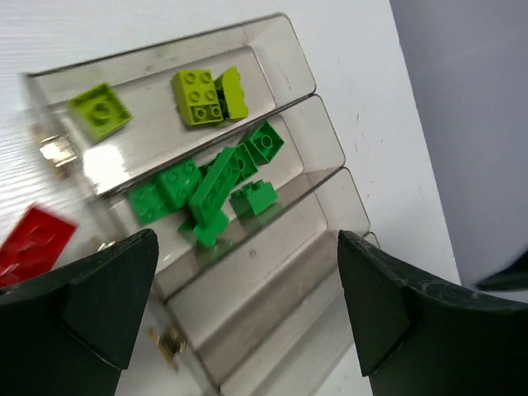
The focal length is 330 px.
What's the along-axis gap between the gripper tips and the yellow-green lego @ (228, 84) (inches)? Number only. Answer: 7.2
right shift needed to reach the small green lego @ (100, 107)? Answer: Nope
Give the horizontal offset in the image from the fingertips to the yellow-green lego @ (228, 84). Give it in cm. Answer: 2.3 to the left
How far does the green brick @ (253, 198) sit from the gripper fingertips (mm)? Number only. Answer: 150
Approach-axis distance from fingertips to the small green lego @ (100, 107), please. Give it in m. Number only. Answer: 0.125
